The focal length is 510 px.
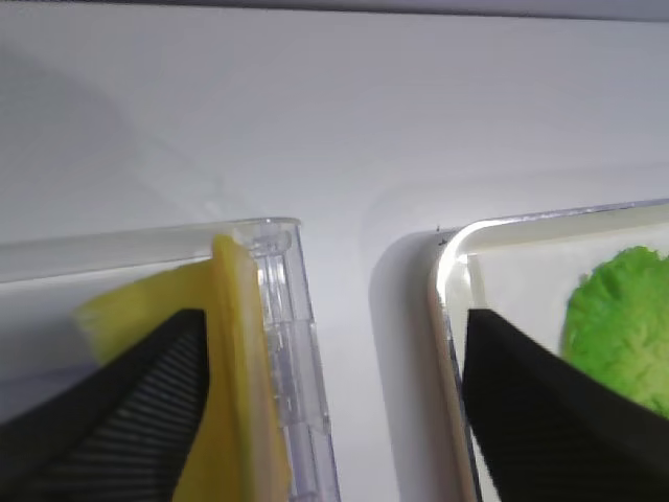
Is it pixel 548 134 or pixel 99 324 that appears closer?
pixel 99 324

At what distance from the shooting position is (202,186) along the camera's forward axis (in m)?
0.21

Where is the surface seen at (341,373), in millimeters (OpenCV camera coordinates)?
(2, 61, 211)

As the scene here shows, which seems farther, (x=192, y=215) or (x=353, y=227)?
(x=353, y=227)

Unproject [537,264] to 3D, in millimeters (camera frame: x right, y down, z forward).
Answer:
(97, 18, 247)

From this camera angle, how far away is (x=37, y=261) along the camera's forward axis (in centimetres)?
18.5

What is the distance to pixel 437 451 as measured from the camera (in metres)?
0.22

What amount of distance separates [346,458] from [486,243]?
111 millimetres

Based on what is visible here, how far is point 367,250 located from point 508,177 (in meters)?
0.09

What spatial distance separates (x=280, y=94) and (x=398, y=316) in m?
0.11

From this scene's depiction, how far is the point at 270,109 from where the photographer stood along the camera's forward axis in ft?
0.73

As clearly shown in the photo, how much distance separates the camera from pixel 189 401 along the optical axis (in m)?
0.11

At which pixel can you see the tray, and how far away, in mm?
[444,252], 210 mm

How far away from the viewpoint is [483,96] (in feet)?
0.84

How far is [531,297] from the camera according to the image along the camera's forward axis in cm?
24.2

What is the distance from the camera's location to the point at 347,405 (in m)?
0.21

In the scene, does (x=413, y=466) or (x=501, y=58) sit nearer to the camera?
(x=413, y=466)

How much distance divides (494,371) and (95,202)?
0.16m
